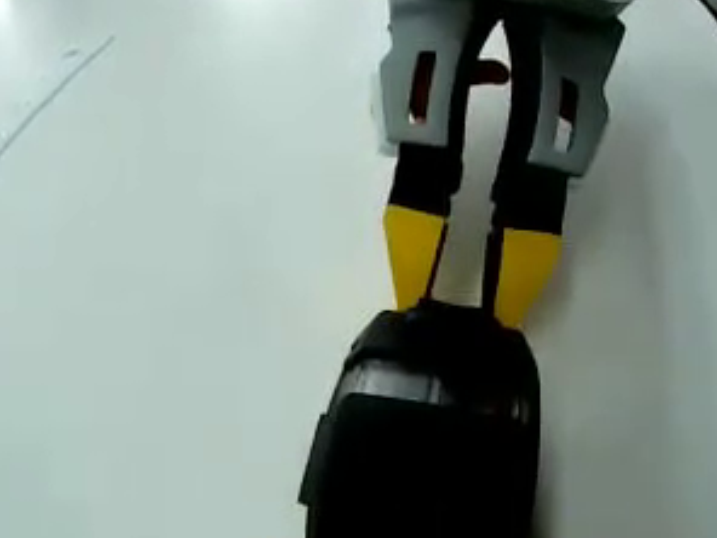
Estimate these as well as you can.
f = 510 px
### Which has the lower depth value, point (628, 527) or point (93, 76)?
point (628, 527)

### What's the distance to point (337, 350) from the camera position in cm? Number only.
19.8

### Tell me how far it is between point (93, 76) and point (606, 488). In cm, please. Number only.
45.5

### Could you estimate how far point (570, 435) is from the camera in cm? Number only.
16.9

### Which is closer to where the photo was taken from, point (83, 289) or point (410, 396)?
point (410, 396)

### From where this photo was taken, how far away is point (606, 488) in cm? Number only.
15.5

### What distance separates point (410, 396) from point (337, 350) in cm? Number only.
11.2

### Estimate the real-world distance between point (83, 289) and point (570, 435). In cm, please. Number only.
22.9

